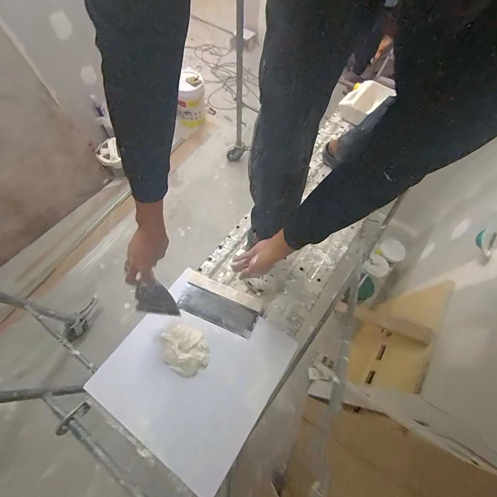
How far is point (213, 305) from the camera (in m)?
0.784
